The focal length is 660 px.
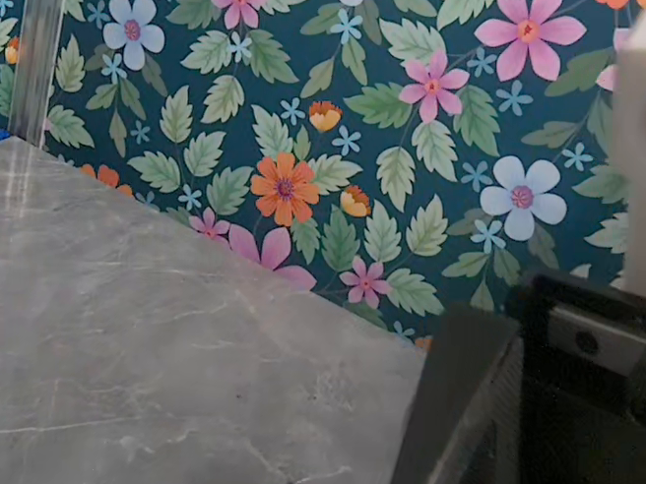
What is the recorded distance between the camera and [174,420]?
1.800ft

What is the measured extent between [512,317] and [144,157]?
76.5 centimetres

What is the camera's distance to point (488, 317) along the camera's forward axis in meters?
0.160

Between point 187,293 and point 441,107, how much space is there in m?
0.328

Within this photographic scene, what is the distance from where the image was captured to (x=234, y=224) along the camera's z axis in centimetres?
85.1

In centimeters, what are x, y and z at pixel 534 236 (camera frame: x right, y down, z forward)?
(22.9, -0.9, 73.0)

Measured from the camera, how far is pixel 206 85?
0.797 meters

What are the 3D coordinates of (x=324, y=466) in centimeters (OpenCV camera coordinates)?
(0.0, 16.7, 56.3)

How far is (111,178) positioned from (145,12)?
21.8 cm

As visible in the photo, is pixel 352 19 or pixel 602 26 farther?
pixel 352 19

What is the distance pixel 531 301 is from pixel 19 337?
0.506 metres

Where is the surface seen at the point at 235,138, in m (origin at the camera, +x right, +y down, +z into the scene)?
(-0.110, -0.123, 0.809)

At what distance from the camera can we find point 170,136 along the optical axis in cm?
83.7

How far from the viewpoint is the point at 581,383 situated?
0.165 meters

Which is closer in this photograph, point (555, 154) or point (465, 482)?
point (465, 482)

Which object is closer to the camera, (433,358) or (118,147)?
(433,358)

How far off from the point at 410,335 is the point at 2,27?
61.1 centimetres

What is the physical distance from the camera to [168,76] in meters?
0.808

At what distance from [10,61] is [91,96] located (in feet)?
0.347

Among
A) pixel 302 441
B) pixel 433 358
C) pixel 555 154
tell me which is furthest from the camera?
pixel 555 154

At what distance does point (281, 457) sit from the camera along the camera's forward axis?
1.823 feet

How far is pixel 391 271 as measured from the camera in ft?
2.636

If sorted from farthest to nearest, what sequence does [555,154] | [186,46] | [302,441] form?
[186,46]
[555,154]
[302,441]
